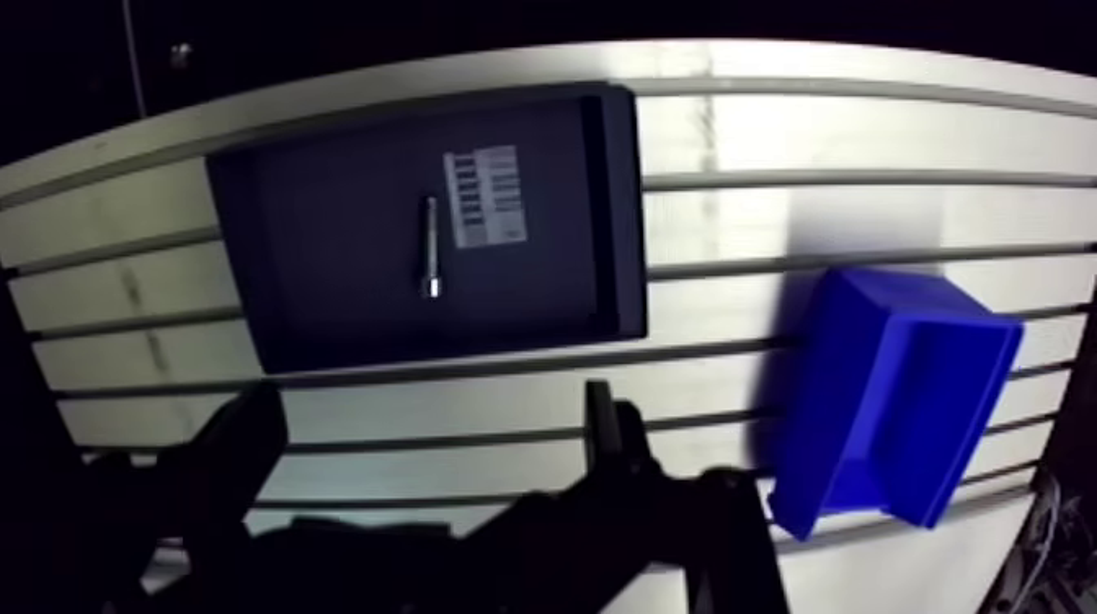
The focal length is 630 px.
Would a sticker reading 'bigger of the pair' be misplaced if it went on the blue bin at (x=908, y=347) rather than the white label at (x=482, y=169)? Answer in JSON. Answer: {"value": "no"}
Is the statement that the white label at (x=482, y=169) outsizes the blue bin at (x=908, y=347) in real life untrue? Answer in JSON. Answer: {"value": "yes"}
